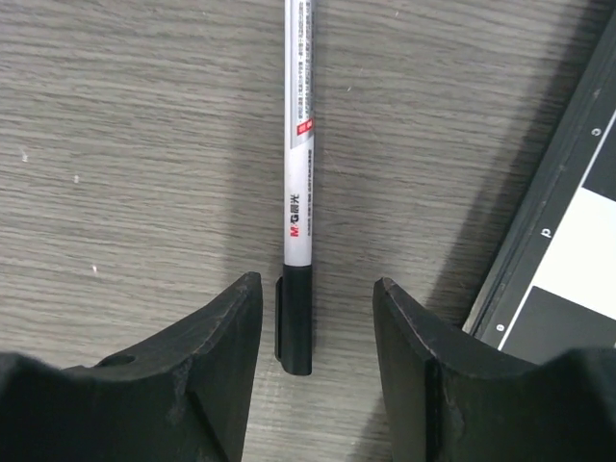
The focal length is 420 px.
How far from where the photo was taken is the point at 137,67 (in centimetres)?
15.2

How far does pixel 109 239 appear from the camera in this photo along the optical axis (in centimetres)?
16.1

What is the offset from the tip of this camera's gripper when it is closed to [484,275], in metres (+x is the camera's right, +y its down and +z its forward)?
(0.062, -0.004, 0.000)

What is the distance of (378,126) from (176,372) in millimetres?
111

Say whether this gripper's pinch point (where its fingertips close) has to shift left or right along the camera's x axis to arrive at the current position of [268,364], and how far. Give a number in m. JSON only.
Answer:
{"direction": "left", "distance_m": 0.019}

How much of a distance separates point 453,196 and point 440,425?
0.101 meters

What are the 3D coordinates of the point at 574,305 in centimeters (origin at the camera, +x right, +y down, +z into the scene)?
(9.0, 2.5, 13.5)

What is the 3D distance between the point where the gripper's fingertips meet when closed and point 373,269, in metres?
0.024

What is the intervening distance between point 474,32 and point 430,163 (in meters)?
0.047

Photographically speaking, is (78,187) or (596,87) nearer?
(596,87)

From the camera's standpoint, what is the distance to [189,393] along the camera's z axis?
73 mm

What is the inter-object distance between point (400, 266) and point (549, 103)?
79 millimetres

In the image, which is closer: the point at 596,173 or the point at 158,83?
the point at 596,173

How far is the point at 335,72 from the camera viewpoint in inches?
5.82

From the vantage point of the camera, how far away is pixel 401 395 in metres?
0.097

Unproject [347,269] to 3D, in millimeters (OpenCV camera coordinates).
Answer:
(15, 14, 157)

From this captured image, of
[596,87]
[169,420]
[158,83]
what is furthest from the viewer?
[158,83]

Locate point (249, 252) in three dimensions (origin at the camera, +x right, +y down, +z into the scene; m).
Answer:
(-0.022, 0.008, 0.158)

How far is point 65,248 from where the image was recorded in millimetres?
162

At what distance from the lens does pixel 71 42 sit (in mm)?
152

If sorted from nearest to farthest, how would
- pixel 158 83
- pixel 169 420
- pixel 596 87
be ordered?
pixel 169 420 → pixel 596 87 → pixel 158 83

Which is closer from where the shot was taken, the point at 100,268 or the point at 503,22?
the point at 503,22

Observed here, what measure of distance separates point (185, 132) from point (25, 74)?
0.202 ft

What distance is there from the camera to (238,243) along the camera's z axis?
0.158 m

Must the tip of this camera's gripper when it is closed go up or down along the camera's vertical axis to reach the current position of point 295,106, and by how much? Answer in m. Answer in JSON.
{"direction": "up", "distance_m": 0.062}

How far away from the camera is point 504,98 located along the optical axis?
145 mm
